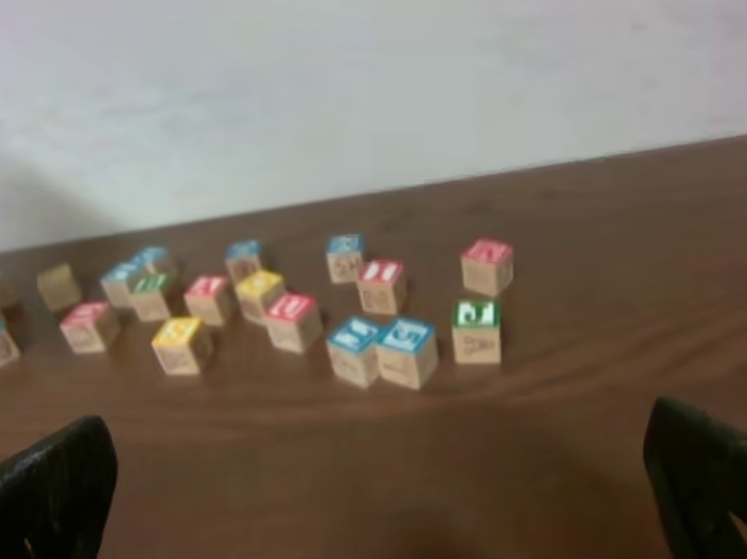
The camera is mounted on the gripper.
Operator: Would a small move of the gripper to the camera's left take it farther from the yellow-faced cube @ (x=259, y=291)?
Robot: no
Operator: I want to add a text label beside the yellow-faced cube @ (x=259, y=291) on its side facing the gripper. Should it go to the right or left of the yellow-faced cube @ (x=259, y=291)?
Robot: right
